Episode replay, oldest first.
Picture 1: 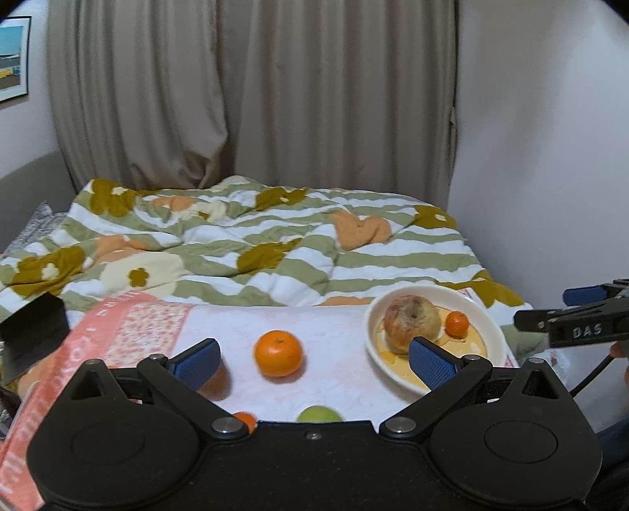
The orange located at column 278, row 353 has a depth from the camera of 32.1 centimetres.
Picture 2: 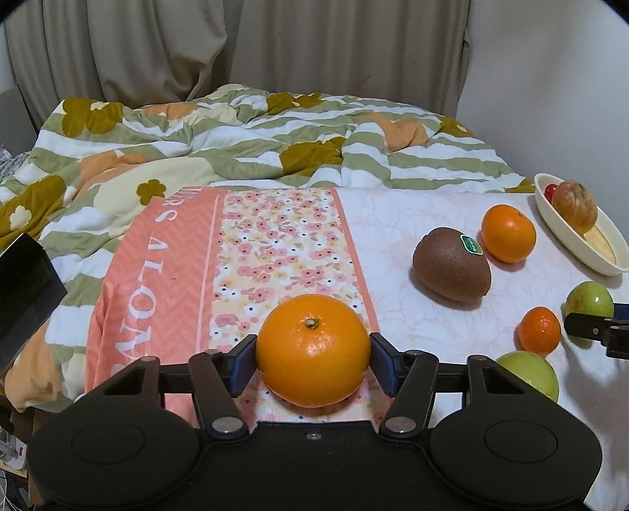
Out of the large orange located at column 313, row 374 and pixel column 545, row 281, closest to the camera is the large orange located at column 313, row 374.
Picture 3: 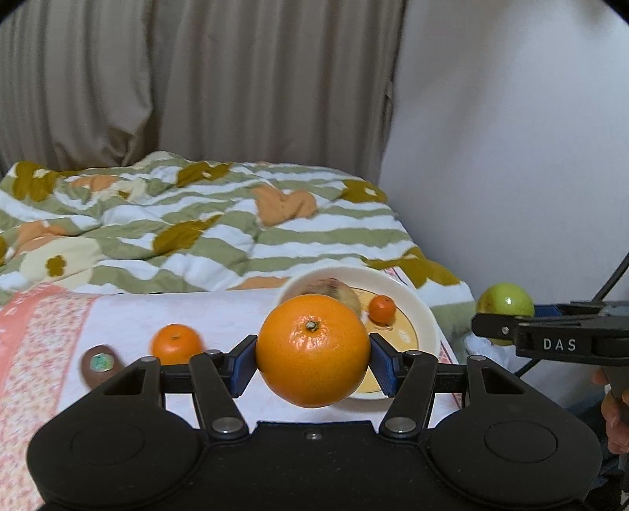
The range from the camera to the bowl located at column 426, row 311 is 35.9 centimetres.
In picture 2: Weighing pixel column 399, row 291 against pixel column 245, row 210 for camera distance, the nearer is pixel column 399, row 291.
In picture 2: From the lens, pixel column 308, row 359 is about 12.1 centimetres away.
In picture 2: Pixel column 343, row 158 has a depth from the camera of 60.9 centimetres.
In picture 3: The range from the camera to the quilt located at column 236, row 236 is 74.1 centimetres.
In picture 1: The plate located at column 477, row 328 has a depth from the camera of 38.4 centimetres.
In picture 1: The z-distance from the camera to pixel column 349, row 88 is 117.4 centimetres.
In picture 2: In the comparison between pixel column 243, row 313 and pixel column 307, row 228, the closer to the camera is pixel column 243, row 313.
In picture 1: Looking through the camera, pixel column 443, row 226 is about 106.3 centimetres away.
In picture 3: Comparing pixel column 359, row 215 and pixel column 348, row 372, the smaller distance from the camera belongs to pixel column 348, row 372.
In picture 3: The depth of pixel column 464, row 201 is 85.2 centimetres.
